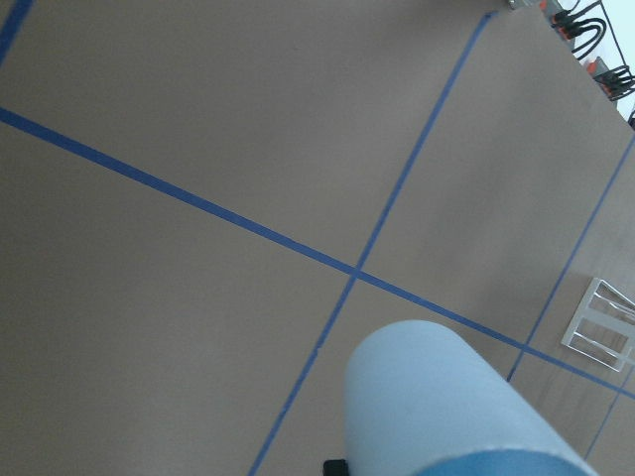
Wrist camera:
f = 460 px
camera to pixel (295, 362) distance pls
Close to 0.543 meters.

Say which is more distant from the camera: pixel (4, 116) or pixel (228, 436).
It would be pixel (228, 436).

Between pixel (4, 116) and pixel (228, 436), what's the distance?
I get 0.388 meters.

depth of pixel (226, 384)
It's roughly 0.505 meters from the lens.

Need depth of pixel (319, 164) from the camera.
Somewhere near 0.492 meters.

What's the depth to pixel (262, 45)?
That's 0.431 meters.

From where this photo was taken, how far away is pixel (235, 26)?
Roughly 0.415 meters.

Find the distance between pixel (226, 384) and pixel (319, 164).
approx 0.260 meters

